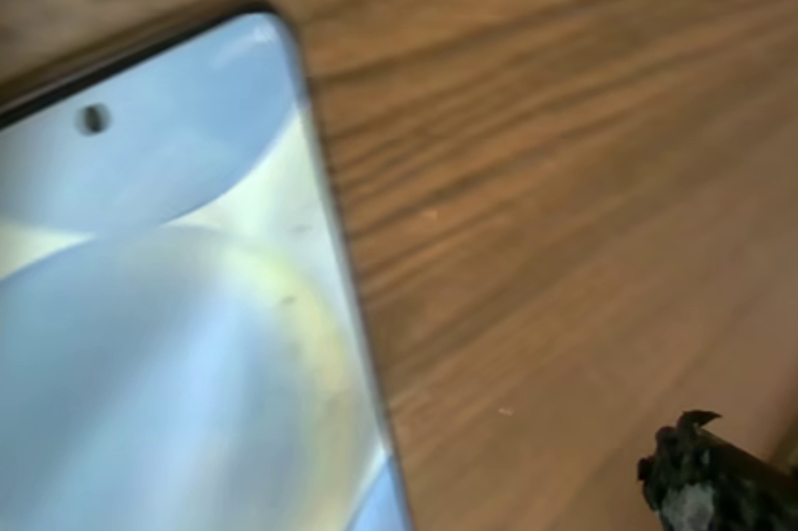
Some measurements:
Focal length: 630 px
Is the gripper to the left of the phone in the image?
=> No
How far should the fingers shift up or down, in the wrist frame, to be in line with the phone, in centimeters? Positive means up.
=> 2.4
